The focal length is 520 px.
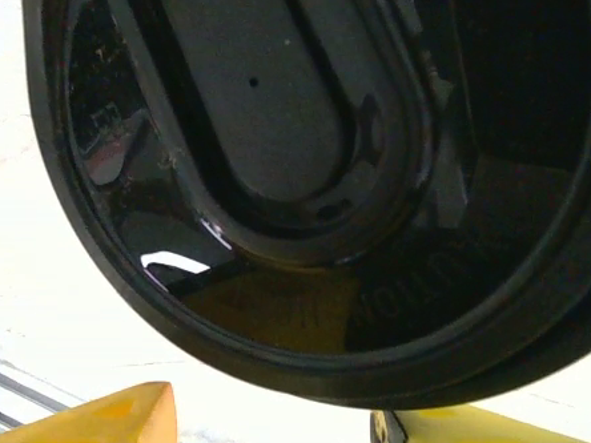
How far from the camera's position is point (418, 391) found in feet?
0.214

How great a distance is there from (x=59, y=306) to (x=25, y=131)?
9.2 centimetres

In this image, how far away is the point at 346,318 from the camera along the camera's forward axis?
66 mm

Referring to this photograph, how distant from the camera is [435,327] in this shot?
0.202 feet

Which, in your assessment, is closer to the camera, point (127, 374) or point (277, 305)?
point (277, 305)

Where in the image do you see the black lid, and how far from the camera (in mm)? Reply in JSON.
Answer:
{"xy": [350, 131], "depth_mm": 62}

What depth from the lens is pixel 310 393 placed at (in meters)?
0.069

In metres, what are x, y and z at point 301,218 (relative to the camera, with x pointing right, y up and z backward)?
(0.001, 0.000, -0.066)

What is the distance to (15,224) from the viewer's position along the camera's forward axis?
10.37 inches

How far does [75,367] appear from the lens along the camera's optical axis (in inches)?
10.86

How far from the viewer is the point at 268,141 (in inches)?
2.61

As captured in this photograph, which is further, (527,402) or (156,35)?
(527,402)

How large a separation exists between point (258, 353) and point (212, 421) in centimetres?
19.6

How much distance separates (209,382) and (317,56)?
8.16 inches

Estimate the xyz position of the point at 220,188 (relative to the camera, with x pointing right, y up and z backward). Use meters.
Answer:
(-0.010, 0.004, -0.070)

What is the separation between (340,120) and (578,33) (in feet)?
0.082

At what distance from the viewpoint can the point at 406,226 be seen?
0.061 m

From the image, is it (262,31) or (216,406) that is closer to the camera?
(262,31)
